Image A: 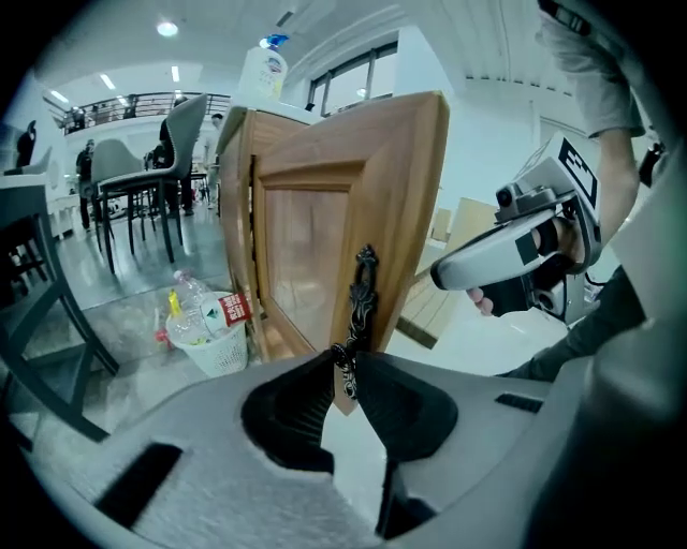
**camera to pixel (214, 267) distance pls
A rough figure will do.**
651 mm

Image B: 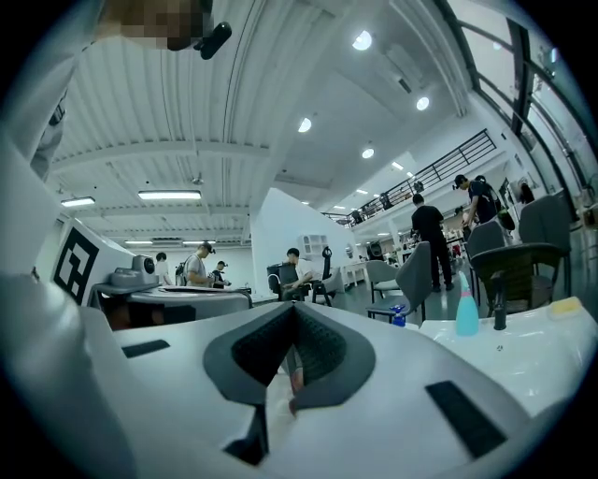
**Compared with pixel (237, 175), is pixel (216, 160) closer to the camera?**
Yes

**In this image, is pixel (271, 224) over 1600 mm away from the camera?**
Yes

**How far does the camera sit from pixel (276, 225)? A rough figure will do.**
3647 mm

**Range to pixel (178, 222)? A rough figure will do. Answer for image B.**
3462 mm

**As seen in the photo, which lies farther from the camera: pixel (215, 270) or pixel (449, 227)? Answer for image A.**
Pixel (449, 227)

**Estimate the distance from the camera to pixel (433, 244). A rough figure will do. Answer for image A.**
2302 mm

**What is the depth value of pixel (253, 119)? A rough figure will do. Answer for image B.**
1405 mm

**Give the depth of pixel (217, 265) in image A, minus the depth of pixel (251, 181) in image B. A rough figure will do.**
-1904 mm

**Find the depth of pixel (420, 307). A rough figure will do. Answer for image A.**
966 mm

